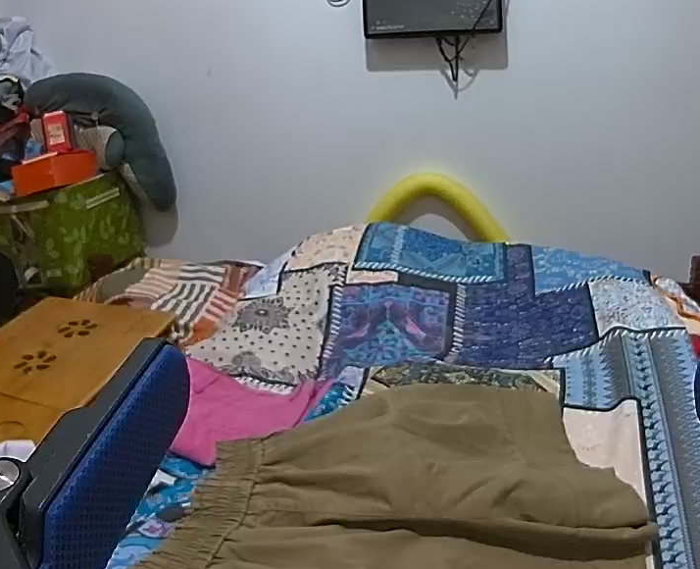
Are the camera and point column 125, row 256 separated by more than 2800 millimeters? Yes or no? no
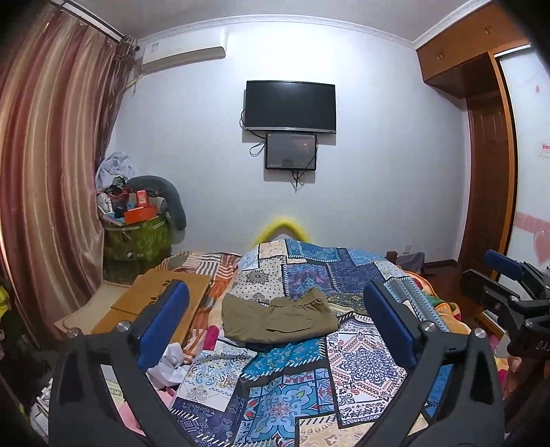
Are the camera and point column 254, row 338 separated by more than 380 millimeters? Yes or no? yes
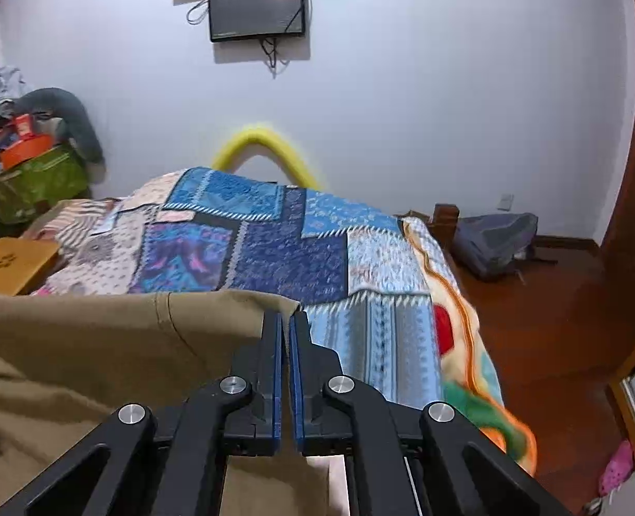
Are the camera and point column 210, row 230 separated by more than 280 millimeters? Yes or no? yes
